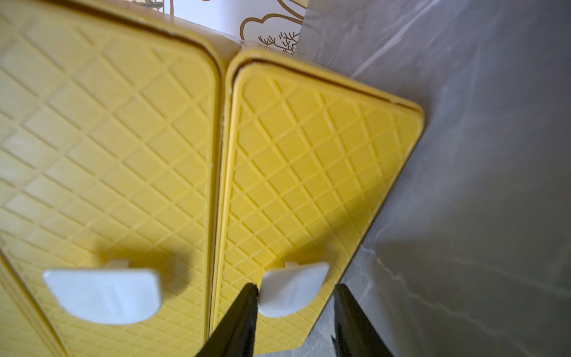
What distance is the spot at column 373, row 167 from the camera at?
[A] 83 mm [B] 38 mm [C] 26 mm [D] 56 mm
[A]
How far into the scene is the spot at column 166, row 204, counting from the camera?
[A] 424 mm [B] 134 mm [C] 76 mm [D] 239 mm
[C]
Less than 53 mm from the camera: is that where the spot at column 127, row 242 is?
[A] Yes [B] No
[B]
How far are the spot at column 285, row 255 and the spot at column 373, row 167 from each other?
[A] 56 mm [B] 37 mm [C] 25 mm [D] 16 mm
[A]
